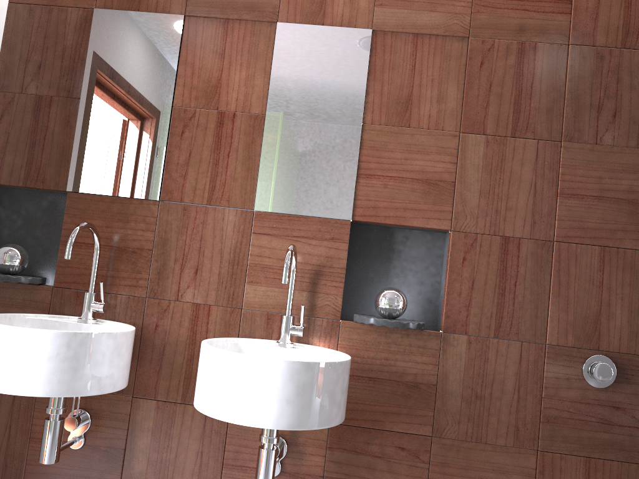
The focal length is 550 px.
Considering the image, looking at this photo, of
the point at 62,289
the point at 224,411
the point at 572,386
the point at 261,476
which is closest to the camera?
the point at 224,411

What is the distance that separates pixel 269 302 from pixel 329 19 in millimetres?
955

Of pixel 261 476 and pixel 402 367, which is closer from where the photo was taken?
pixel 261 476

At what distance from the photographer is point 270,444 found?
61.1 inches

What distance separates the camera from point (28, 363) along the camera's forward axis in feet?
4.52

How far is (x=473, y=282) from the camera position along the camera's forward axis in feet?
5.66

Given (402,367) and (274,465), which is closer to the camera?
(274,465)

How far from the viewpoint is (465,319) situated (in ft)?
5.63

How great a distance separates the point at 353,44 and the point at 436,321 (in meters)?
0.95

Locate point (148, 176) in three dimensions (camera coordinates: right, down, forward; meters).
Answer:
(-0.56, -0.21, 1.82)

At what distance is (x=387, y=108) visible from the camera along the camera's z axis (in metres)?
1.80

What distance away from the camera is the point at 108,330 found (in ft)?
5.60

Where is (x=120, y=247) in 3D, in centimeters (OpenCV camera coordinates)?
(-65, 3, 181)

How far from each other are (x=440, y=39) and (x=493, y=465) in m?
1.35

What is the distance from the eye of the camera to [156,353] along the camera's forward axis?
1770 mm

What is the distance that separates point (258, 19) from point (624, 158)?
1258 millimetres

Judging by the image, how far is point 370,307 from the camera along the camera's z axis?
1.85 m

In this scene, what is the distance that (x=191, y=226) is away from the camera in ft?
5.91

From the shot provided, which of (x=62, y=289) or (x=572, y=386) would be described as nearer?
(x=572, y=386)

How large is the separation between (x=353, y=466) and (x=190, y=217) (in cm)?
94

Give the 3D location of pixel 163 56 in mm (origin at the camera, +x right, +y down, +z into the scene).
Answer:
(-524, -614, 1855)

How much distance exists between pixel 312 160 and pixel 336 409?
2.58ft

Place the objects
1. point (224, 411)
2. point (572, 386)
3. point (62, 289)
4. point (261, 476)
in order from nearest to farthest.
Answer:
point (224, 411)
point (261, 476)
point (572, 386)
point (62, 289)
